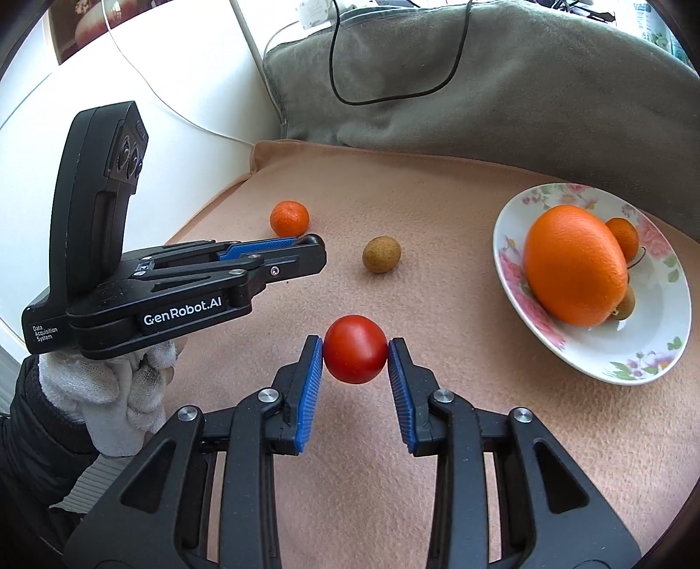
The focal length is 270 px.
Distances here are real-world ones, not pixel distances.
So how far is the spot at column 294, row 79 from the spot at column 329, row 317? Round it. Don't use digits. Thirty-six centimetres.
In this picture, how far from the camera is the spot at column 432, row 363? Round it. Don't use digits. Fifteen centimetres.
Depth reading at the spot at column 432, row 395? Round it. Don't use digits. Eight centimetres.
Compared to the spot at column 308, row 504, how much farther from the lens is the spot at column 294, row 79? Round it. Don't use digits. Twenty-two centimetres.
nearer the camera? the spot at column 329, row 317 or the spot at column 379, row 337 The spot at column 379, row 337.
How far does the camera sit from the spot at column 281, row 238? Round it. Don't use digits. Eighteen centimetres.
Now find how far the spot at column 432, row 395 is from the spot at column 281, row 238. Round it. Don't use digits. Fifteen centimetres.
